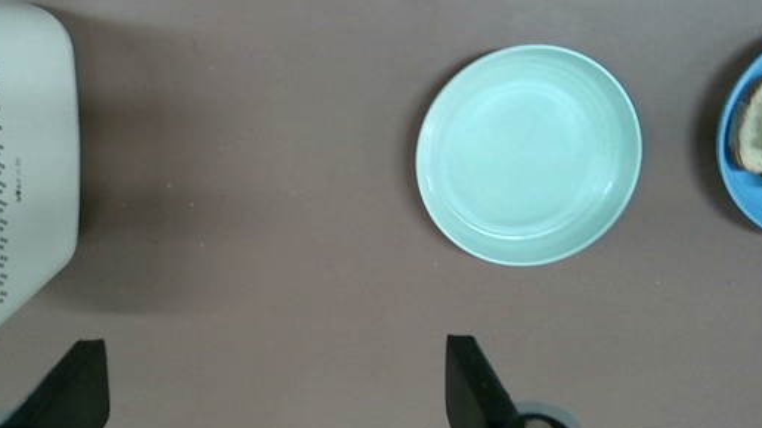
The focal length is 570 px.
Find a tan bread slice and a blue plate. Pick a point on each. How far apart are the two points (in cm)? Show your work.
Tan bread slice: at (749, 129), depth ≈ 50.1 cm
Blue plate: at (759, 198), depth ≈ 51.7 cm
Gap in the image plane ≈ 6.7 cm
Depth gap = 51.7 - 50.1 = 1.6 cm
Straight-line distance = √(gap in the image plane² + depth gap²) = √(6.7² + 1.6²) = 6.9 cm
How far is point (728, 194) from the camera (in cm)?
52.9
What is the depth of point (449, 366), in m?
0.14
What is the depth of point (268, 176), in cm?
52.6
